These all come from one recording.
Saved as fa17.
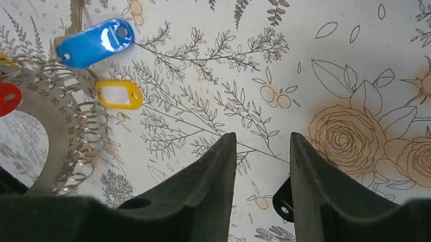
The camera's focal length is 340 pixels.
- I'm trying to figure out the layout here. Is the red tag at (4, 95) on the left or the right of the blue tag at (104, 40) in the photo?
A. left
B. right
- A. left
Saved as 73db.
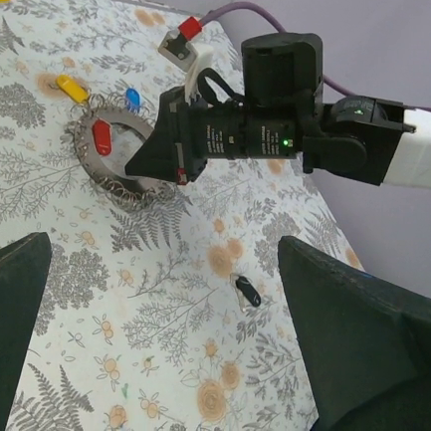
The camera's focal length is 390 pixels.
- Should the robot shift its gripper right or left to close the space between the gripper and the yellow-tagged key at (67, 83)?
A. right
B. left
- B. left
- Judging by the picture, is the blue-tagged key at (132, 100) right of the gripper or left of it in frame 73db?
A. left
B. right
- A. left
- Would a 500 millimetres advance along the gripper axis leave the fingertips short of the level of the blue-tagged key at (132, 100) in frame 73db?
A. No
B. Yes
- A. No
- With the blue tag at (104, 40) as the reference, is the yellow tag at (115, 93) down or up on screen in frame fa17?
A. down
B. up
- A. down
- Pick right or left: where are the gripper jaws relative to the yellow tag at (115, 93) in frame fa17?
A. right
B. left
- A. right
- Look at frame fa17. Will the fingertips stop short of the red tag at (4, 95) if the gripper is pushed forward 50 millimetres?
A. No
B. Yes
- A. No
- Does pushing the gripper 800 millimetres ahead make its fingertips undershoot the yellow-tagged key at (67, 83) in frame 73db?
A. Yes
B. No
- B. No
